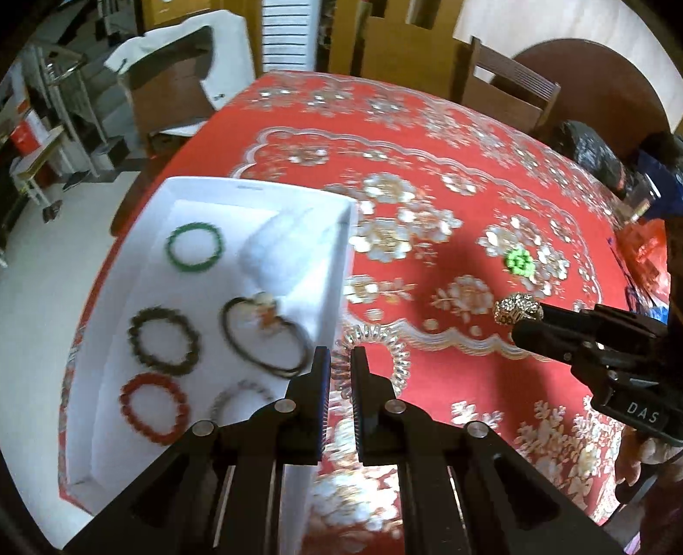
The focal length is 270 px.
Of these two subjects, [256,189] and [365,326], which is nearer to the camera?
[365,326]

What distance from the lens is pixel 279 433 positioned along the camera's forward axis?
2.67 inches

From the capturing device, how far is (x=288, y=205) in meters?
0.249

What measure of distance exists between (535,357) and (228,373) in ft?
0.967

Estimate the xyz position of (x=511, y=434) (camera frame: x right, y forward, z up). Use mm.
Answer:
(159, 179, -146)

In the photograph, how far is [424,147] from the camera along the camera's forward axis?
35.5 centimetres

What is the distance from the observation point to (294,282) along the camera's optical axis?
0.212m

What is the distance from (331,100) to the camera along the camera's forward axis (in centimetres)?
39.9

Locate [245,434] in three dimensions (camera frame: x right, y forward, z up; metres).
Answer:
(-0.028, 0.063, -0.045)

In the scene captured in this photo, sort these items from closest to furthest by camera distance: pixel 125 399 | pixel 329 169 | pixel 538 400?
pixel 125 399 < pixel 538 400 < pixel 329 169

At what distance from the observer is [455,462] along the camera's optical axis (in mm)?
60

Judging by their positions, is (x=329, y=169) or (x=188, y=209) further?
(x=329, y=169)

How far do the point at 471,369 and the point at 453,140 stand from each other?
0.371 m

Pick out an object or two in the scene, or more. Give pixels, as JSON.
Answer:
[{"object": "red bracelet", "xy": [153, 406]}, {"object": "clear spiral hair tie", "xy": [375, 346]}, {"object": "dark bead bracelet", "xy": [163, 335]}, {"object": "black hair band", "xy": [265, 337]}, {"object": "pale bracelet", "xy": [240, 399]}, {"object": "white box", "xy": [336, 264]}]

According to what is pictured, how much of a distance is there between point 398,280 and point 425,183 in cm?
15.0

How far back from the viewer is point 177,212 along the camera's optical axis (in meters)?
0.247

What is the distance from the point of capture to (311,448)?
0.212 feet

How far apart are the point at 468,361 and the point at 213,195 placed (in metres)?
0.299
